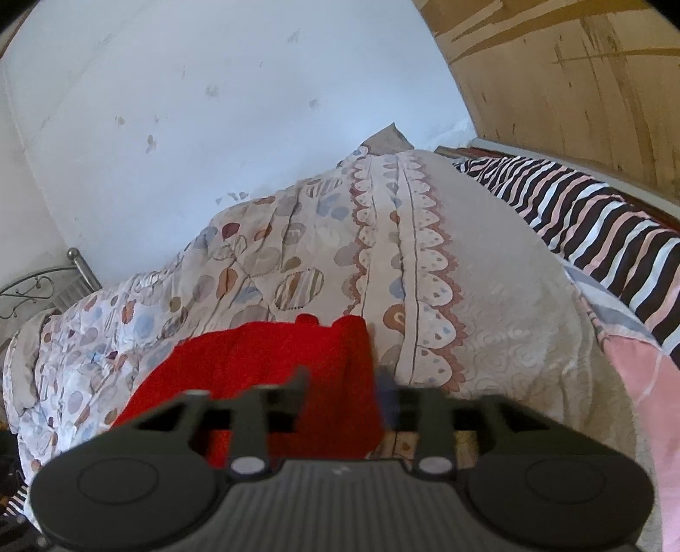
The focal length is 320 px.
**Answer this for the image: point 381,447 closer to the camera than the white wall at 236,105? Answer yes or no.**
yes

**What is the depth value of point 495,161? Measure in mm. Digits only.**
619

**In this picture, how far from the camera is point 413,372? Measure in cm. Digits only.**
23.4

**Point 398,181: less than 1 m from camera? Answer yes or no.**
yes

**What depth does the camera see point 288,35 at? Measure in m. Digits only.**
1.080

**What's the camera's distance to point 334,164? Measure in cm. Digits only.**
134.5

